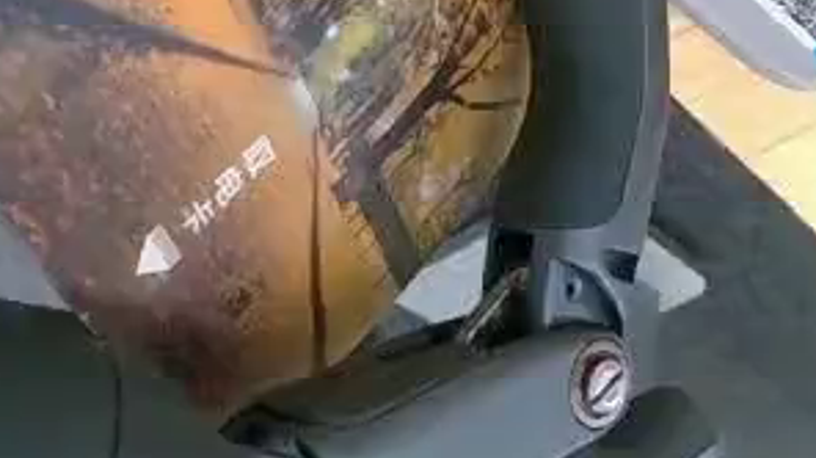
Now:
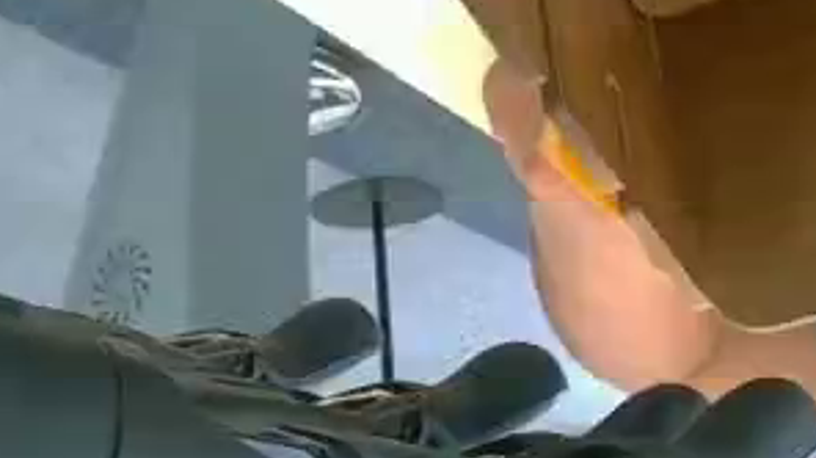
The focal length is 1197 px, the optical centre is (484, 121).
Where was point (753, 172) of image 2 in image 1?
out of view
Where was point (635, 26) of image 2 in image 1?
out of view
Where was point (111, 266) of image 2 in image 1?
out of view
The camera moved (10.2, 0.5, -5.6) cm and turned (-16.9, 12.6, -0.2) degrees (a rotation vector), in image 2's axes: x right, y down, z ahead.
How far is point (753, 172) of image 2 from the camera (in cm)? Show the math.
Same point in image 1: out of view, so can't triangulate
Depth ~ 20.8 cm
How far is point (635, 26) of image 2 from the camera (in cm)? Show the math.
Same point in image 1: out of view, so can't triangulate
Depth ~ 21.9 cm
